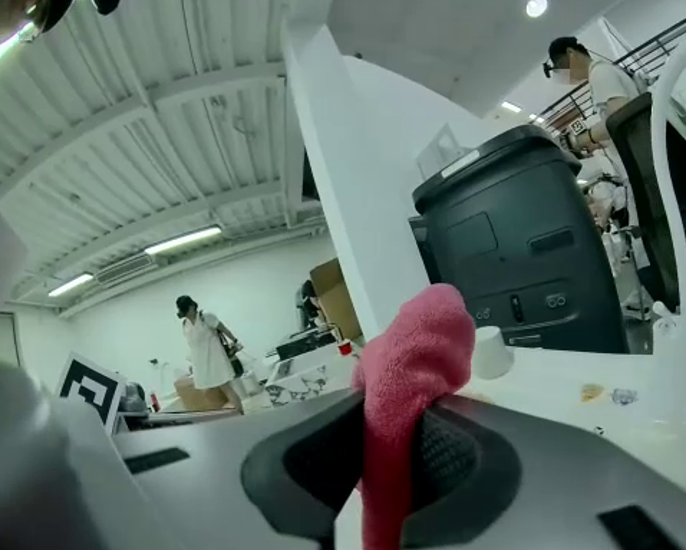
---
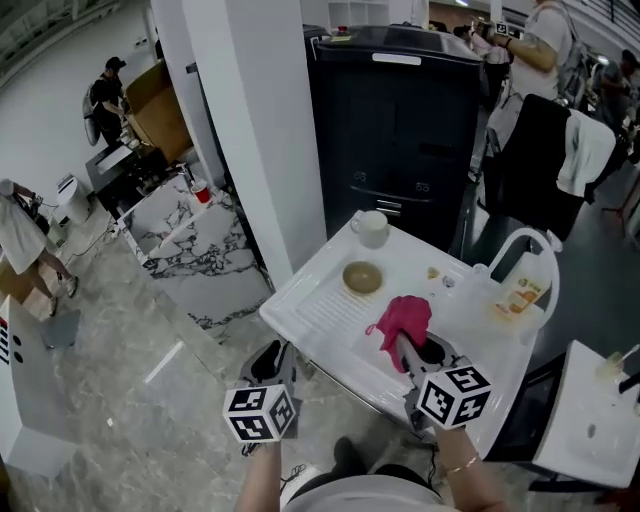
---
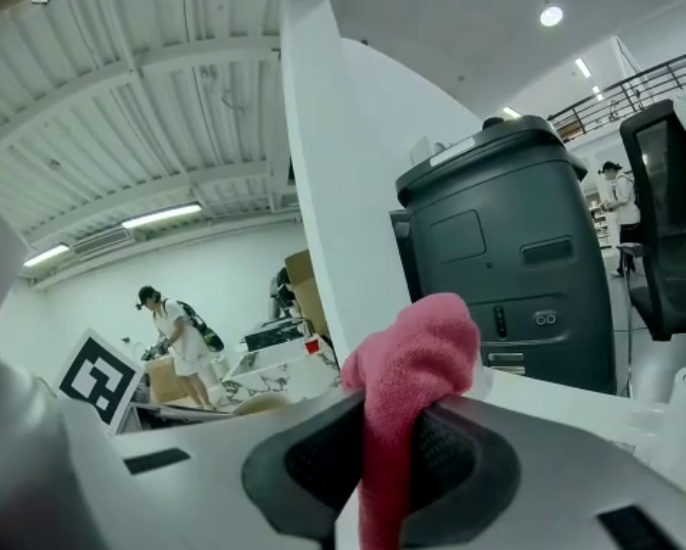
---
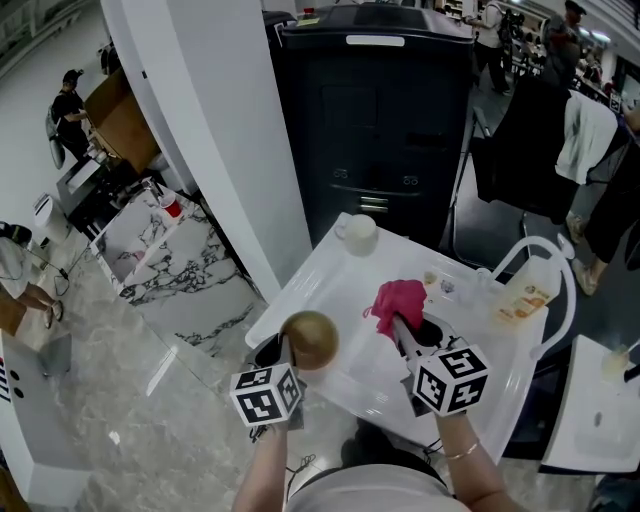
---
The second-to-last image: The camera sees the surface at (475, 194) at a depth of 1.6 ft.
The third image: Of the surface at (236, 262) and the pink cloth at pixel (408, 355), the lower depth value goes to the pink cloth at pixel (408, 355).
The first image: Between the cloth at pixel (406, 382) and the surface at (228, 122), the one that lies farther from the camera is the surface at (228, 122).
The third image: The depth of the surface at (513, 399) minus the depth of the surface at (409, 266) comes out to -1.9 ft.
